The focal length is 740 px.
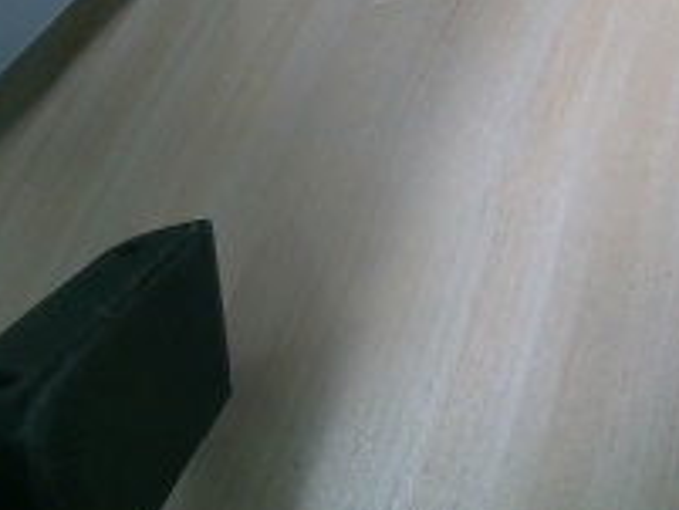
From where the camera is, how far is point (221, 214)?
116mm

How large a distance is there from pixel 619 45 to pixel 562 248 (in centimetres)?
4.1

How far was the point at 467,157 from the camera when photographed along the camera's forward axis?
0.375ft

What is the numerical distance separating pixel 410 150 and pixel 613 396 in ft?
0.160

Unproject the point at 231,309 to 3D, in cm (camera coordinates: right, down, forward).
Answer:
(-1.5, 0.8, 11.0)

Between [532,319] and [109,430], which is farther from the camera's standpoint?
[532,319]

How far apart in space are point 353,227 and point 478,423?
1.36 inches

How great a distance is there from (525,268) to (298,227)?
3.4 centimetres

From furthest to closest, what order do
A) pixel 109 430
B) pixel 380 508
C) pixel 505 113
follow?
pixel 505 113, pixel 380 508, pixel 109 430

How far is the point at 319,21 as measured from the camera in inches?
5.12

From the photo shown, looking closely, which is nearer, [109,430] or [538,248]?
[109,430]

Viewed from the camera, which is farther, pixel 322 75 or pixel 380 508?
pixel 322 75

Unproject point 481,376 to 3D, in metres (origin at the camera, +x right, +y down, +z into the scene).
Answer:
(0.020, 0.017, 0.100)

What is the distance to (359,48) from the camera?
0.126 m

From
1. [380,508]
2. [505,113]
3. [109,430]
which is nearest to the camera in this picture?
[109,430]

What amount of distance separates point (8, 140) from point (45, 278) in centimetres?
2.7

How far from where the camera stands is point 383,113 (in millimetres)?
120

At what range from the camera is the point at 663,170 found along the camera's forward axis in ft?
0.355

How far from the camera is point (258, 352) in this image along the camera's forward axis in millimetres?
106

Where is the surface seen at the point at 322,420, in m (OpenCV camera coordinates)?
(-0.002, 0.022, 0.101)

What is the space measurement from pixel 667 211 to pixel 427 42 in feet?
0.165

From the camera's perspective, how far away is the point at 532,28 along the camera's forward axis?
123mm

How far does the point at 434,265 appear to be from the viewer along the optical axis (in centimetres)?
10.7
